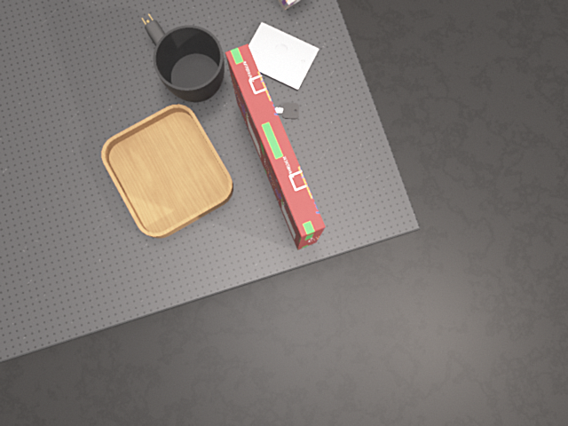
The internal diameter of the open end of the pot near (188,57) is 96 mm.
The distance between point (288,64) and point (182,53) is 172 mm.
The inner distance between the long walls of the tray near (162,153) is 147 mm.
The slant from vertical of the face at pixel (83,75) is 90 degrees.
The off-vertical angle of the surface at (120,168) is 89 degrees.
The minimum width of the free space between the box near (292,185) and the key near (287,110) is 13 mm.
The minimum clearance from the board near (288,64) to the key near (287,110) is 21 mm.
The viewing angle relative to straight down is 10 degrees.
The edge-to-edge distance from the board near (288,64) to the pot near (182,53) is 30 mm.
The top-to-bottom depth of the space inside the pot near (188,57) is 66 mm.
